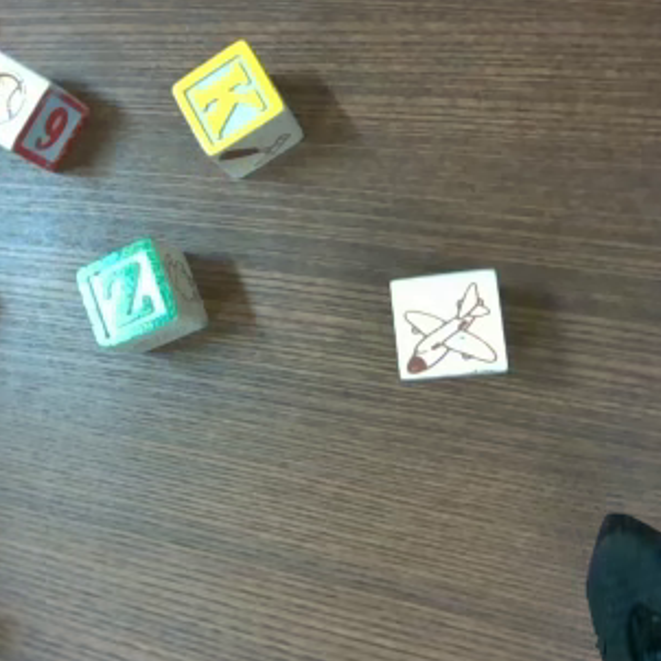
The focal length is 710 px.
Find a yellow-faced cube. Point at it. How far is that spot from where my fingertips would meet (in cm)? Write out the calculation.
Where the fingertips would meet: at (248, 549), depth: about 9.5 cm
Yellow-faced cube: at (235, 108), depth: about 22.9 cm
Forward = object depth - fingertip depth = 22.9 - 9.5 = 13.4 cm
Right of the fingertips: about -0.4 cm
Down from the fingertips: about -9.3 cm
Distance = sqrt(forward^2 + right^2 + down^2) = sqrt(13.4^2 + (-0.4)^2 + (-9.3)^2) = 16.3 cm
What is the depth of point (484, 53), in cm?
23.9
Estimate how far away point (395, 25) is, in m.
0.25
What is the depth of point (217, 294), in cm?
25.6
